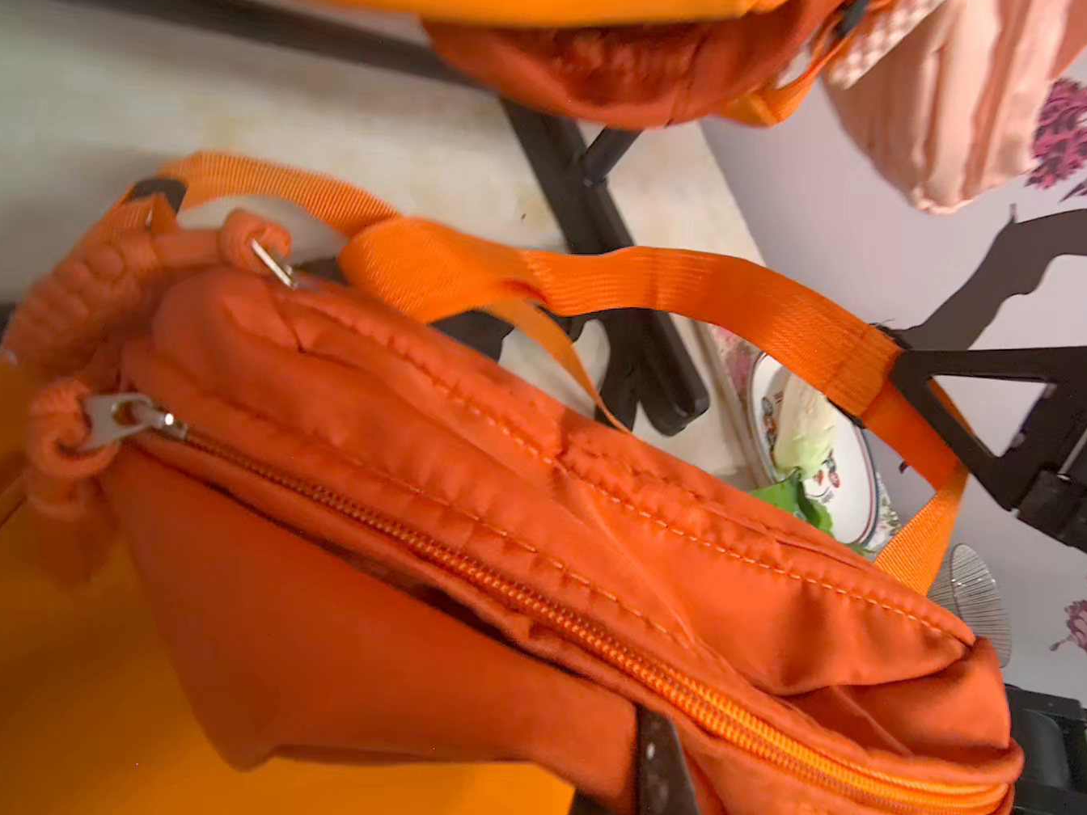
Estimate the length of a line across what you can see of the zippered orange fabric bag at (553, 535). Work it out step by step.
Actual size: about 30.0 cm
Edge pixels: (6, 339), (1004, 698)
Size in pixels = sqrt((1004 - 6)^2 + (698 - 339)^2) = 1061 px
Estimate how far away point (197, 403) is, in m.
0.109
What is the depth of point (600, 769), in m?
0.080
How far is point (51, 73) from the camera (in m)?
0.229
